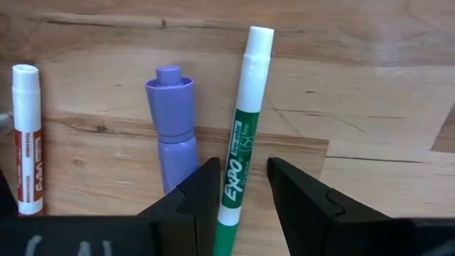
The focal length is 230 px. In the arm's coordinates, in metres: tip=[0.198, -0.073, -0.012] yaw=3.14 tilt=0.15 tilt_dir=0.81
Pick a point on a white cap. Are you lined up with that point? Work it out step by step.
White cap: at (25, 73)
Going straight down, the gripper lands at: (250, 170)
Offset right in the picture: about -0.099 m
Offset up in the picture: about 0.044 m
Picture right, in the arm's axes = (cos(yaw), sin(yaw)) = (cos(3.14), sin(3.14)) = (-1.000, 0.002)
Picture up, in the arm's axes = (-sin(yaw), cos(yaw)) = (-0.002, -1.000)
Move = offset right * picture right + offset up * picture up = -0.099 * (-1.000, 0.002) + 0.044 * (-0.002, -1.000) = (0.099, -0.044) m
Goal = tip + move = (0.198, -0.073) + (0.099, -0.044) = (0.297, -0.117) m
Length of the move = sqrt(0.099^2 + (-0.044)^2) = 0.108 m
Lined up (within 0.02 m)? 0.108 >= 0.02, so no
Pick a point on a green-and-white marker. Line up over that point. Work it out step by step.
Green-and-white marker: at (257, 56)
Going straight down, the gripper lands at: (250, 170)
Offset right in the picture: about 0.001 m
Offset up in the picture: about 0.053 m
Picture right, in the arm's axes = (cos(yaw), sin(yaw)) = (cos(3.14), sin(3.14)) = (-1.000, 0.002)
Picture up, in the arm's axes = (-sin(yaw), cos(yaw)) = (-0.002, -1.000)
Move = offset right * picture right + offset up * picture up = 0.001 * (-1.000, 0.002) + 0.053 * (-0.002, -1.000) = (-0.001, -0.053) m
Goal = tip + move = (0.198, -0.073) + (-0.001, -0.053) = (0.197, -0.126) m
Length of the move = sqrt((-0.001)^2 + (-0.053)^2) = 0.053 m
Lined up before the move (within 0.02 m)? 0.053 >= 0.02, so no
